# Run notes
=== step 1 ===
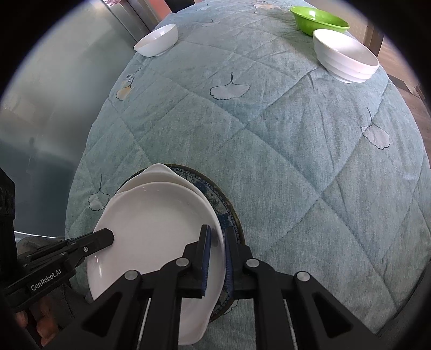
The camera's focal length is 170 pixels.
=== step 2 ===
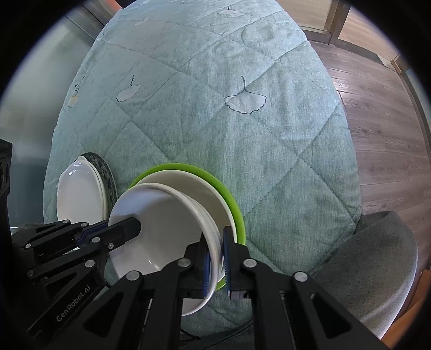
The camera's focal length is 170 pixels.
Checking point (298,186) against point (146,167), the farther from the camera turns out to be point (146,167).
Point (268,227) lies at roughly 15.2cm from the camera.
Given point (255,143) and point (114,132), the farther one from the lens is point (114,132).
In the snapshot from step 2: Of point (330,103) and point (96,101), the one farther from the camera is point (96,101).
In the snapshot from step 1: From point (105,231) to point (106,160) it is 11.7cm.
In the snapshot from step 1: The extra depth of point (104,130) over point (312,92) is 7.7cm.
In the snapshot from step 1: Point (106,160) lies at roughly 19.9cm from the camera.
